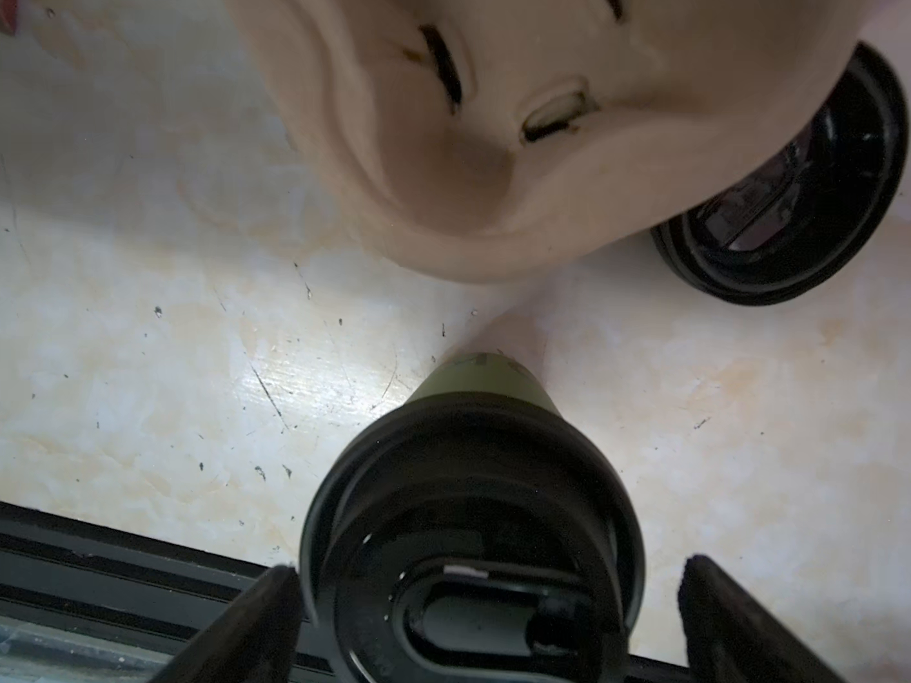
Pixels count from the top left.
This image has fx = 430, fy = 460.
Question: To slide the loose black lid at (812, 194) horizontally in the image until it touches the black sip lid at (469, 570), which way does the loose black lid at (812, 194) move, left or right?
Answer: left

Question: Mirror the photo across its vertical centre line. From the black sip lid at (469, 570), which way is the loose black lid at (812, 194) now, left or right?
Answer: left

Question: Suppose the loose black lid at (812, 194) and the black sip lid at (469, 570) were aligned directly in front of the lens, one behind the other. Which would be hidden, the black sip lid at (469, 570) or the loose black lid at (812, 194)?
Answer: the loose black lid

